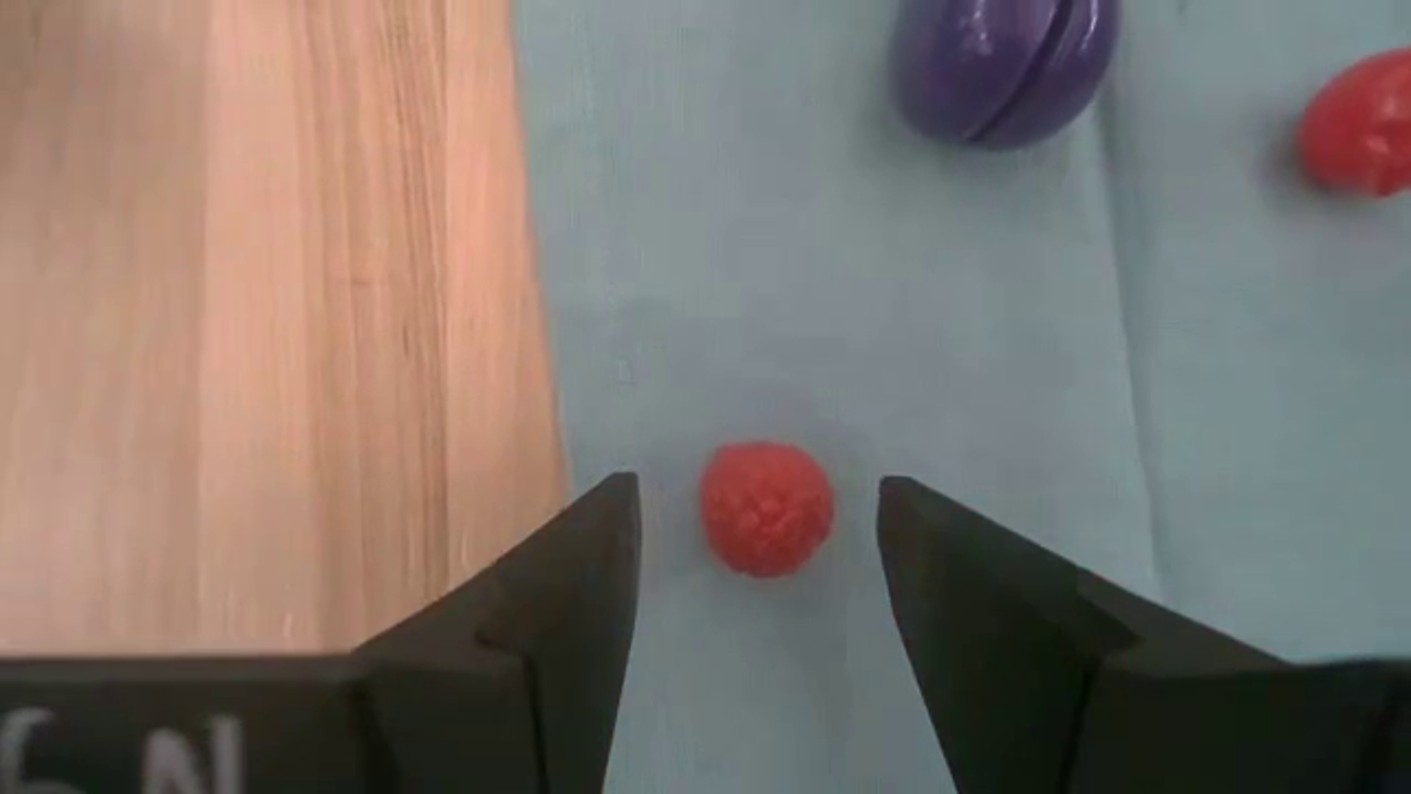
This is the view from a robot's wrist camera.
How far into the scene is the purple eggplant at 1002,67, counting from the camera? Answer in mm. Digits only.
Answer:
107
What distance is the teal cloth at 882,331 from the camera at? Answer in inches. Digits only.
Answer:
5.1
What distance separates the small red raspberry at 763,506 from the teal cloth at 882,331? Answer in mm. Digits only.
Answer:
43
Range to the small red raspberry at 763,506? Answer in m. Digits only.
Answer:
0.107
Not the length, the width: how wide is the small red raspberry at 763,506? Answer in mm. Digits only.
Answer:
21
